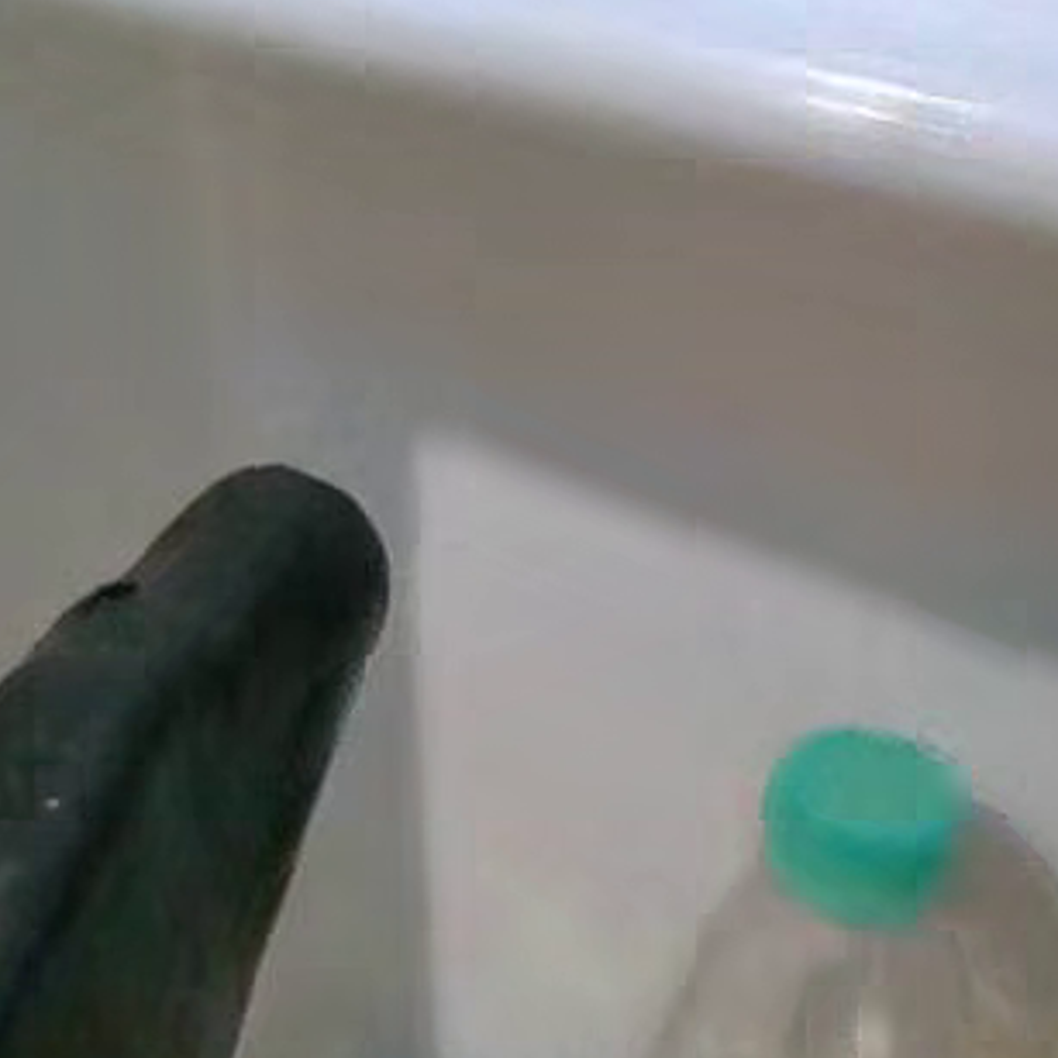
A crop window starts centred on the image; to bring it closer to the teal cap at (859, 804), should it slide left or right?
right
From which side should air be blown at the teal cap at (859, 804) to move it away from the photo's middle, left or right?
left
